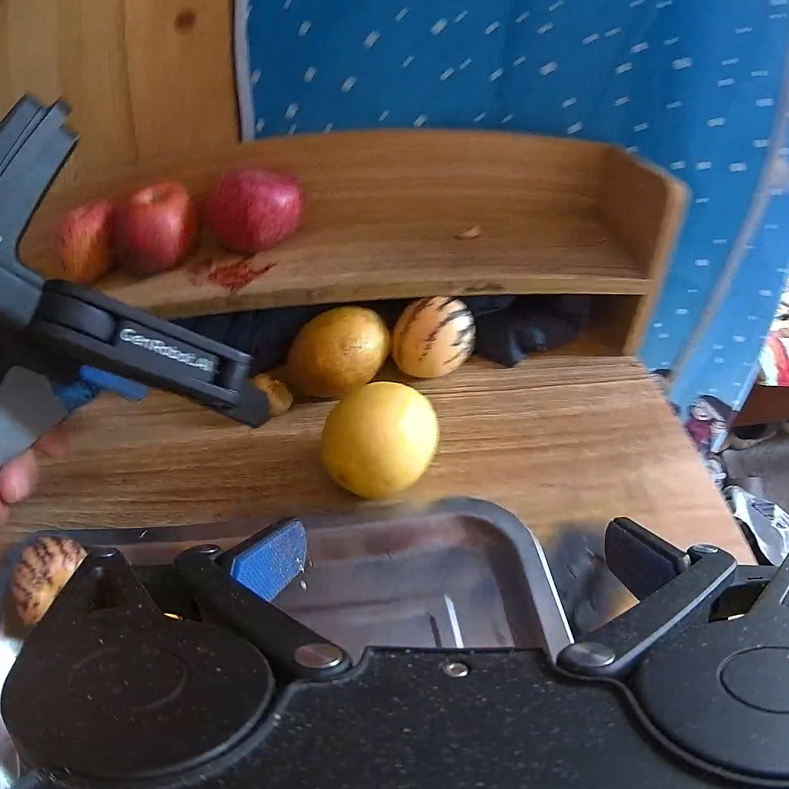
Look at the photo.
range the yellow fruit located at [379, 433] to the metal tray located at [444, 574]: 7.4 cm
more distant of the yellow fruit located at [379, 433] / the pink-red apple located at [255, 207]: the pink-red apple
object width the yellow fruit located at [379, 433]: 5.5 cm
